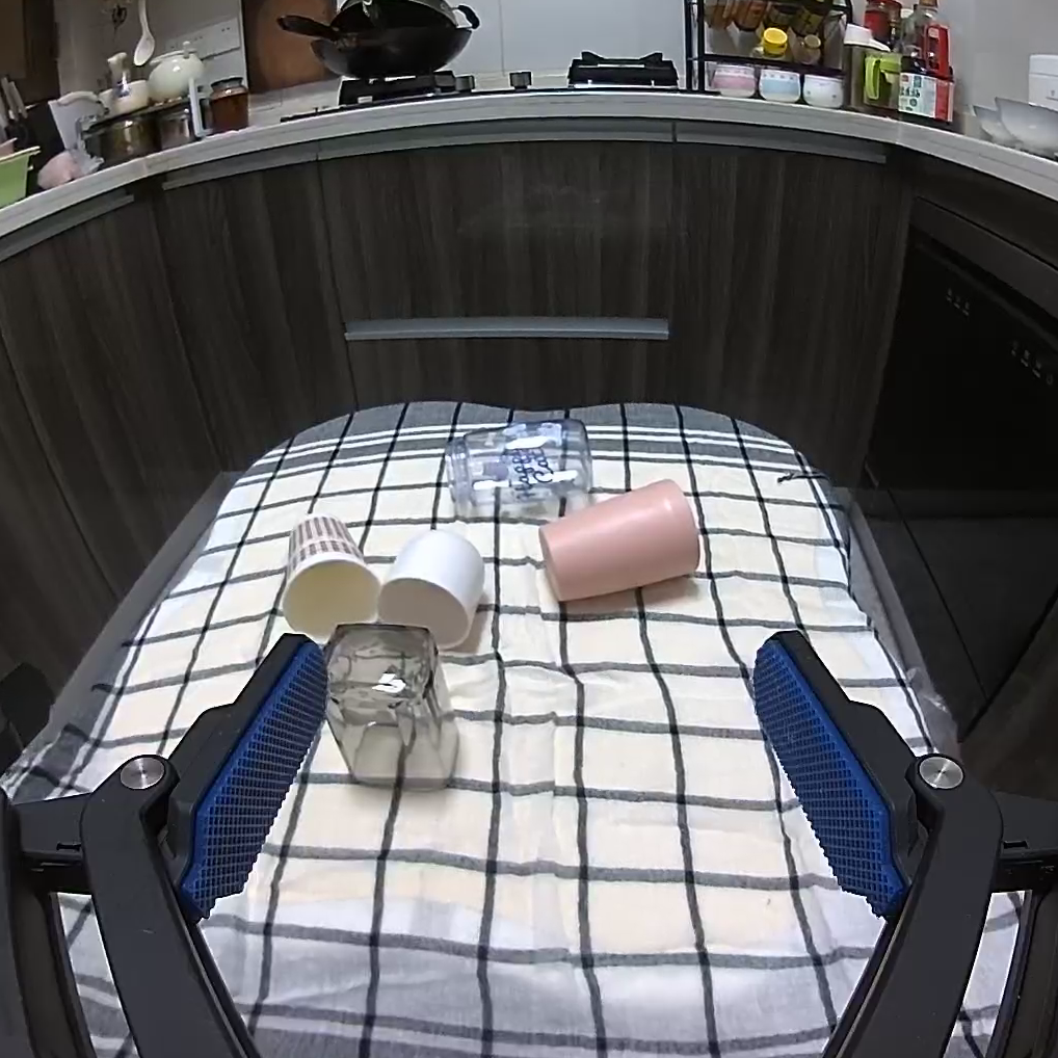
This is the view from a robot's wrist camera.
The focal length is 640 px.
After trading the spots of the pink cup at (631,541) and the white cup at (434,583), which way would the pink cup at (631,541) have moved in the picture, left or right?
A: left
B: right
A

If the pink cup at (631,541) is towed to the right on screen, is it being pulled toward the white cup at (434,583)?
A: no
B: yes
A

